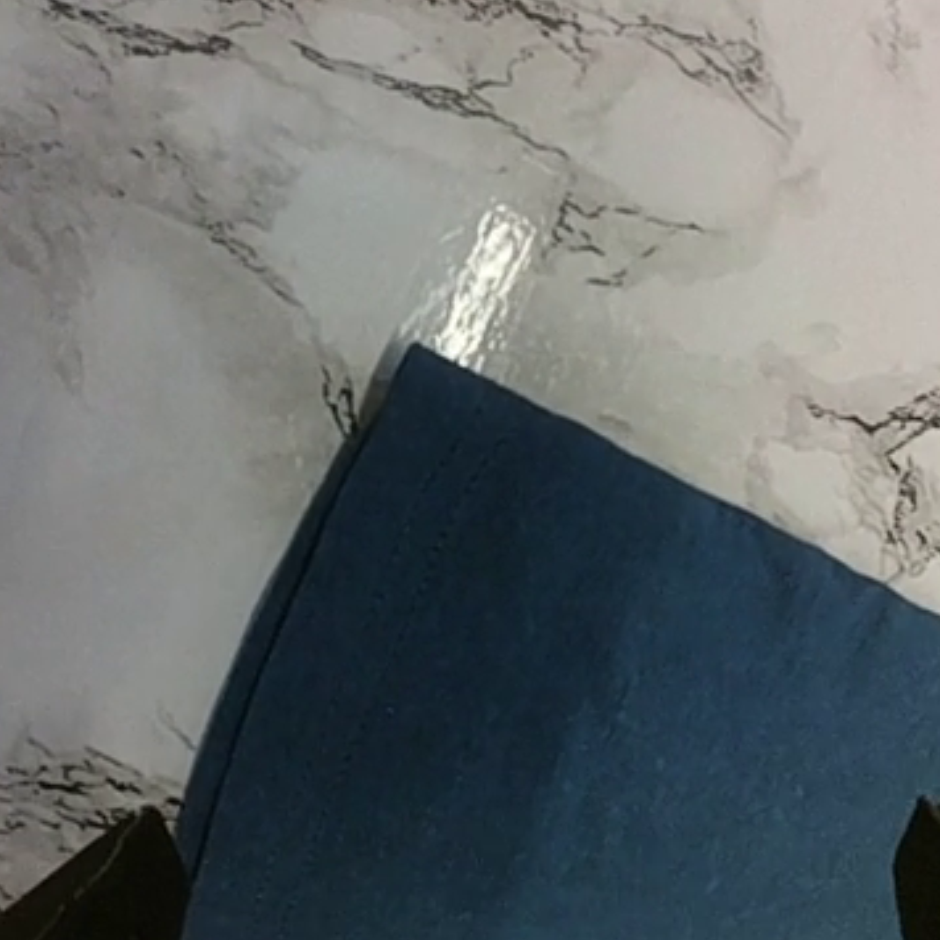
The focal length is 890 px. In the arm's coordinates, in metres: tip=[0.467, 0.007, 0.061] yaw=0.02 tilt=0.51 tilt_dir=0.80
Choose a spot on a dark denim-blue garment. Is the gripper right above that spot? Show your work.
Dark denim-blue garment: pixel (571, 748)
Going straight down, the gripper lands at: (422, 707)
Offset right in the picture: about 0.027 m
Offset up in the picture: about -0.013 m
Picture right, in the arm's axes = (cos(yaw), sin(yaw)) = (cos(0.02), sin(0.02)) = (1.000, 0.020)
Picture up, in the arm's axes = (-sin(yaw), cos(yaw)) = (-0.020, 1.000)
Move = offset right * picture right + offset up * picture up = 0.027 * (1.000, 0.020) + (-0.013) * (-0.020, 1.000) = (0.027, -0.012) m
Target = tip + move = (0.467, 0.007) + (0.027, -0.012) = (0.494, -0.005) m
Distance to move = sqrt(0.027^2 + (-0.012)^2) = 0.030 m
Lined up (within 0.02 m)? 0.030 >= 0.02, so no
